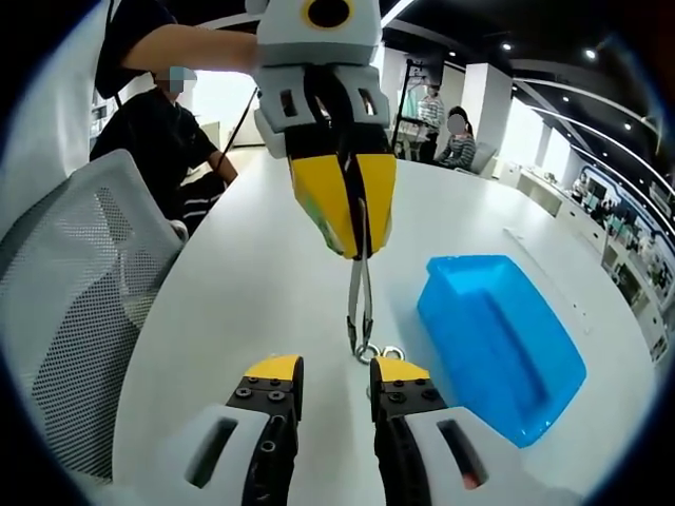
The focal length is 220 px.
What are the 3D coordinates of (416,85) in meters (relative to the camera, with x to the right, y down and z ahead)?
(0.655, -1.463, 1.390)

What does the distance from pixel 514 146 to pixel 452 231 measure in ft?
16.704

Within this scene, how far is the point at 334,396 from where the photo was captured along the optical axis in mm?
130

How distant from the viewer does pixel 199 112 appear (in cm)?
293.4

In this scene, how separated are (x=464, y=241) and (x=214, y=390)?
36.5 centimetres

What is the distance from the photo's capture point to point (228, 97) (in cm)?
296.1

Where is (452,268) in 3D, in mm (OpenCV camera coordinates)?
(103, 9, 184)

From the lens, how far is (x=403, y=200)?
40.6cm

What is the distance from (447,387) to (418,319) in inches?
2.75

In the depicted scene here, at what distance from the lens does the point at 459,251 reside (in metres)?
0.289

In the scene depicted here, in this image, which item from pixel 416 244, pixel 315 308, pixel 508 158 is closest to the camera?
pixel 315 308

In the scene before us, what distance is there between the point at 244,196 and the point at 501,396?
1.393ft

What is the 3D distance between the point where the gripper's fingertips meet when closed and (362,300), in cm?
8.2

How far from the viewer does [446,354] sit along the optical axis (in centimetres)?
15.1

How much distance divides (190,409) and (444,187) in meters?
0.653

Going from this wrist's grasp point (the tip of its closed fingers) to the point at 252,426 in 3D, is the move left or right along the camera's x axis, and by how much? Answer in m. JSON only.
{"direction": "left", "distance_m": 0.031}

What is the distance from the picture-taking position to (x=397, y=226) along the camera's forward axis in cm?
32.2

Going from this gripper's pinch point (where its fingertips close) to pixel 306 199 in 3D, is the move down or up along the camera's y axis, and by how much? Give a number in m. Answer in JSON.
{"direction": "up", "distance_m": 0.087}

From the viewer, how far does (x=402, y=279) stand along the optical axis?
230 millimetres

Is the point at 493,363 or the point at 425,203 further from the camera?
the point at 425,203

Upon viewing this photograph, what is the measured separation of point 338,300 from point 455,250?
0.645ft

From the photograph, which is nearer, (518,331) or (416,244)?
(518,331)

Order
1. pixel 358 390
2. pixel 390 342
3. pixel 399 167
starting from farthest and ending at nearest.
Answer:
pixel 399 167, pixel 390 342, pixel 358 390

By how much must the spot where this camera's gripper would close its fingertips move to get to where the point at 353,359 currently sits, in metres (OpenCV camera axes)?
(0.007, 0.015, 0.029)

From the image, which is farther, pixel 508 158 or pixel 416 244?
pixel 508 158

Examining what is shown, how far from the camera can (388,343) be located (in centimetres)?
16.9

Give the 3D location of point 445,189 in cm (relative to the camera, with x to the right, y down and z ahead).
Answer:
(27.9, -18.0, 51.7)
